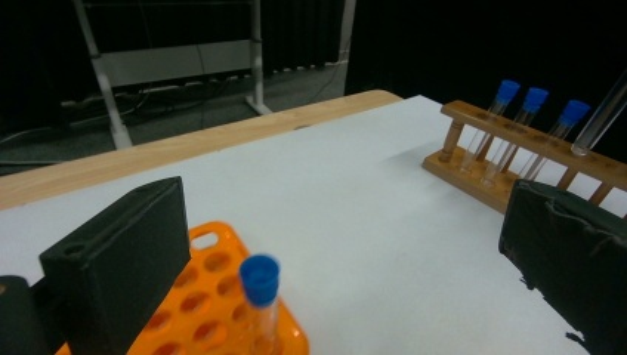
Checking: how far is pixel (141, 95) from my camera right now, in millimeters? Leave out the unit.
1881
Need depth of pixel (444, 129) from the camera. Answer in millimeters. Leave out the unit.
499
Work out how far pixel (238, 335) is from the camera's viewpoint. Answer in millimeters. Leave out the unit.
175
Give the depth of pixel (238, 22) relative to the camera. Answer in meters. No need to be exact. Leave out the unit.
1.93
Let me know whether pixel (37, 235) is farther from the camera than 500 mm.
No
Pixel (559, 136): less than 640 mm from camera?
Yes
